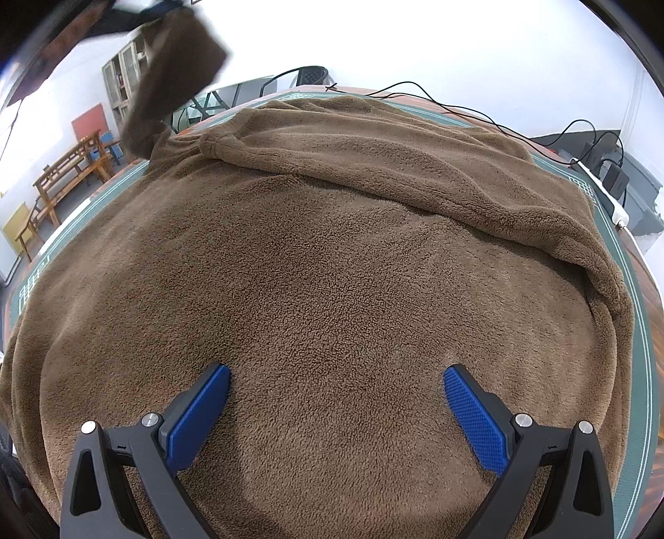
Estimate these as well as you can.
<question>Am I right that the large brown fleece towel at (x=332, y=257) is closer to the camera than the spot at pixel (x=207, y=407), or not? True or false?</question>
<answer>false</answer>
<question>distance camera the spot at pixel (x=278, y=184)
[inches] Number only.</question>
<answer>8.0</answer>
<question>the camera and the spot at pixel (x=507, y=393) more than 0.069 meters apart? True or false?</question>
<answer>true</answer>
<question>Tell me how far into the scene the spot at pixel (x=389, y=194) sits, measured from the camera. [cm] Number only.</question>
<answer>19.1</answer>
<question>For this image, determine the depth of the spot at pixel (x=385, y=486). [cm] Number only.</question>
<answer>8.5</answer>
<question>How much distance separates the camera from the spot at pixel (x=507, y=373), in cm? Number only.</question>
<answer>11.4</answer>
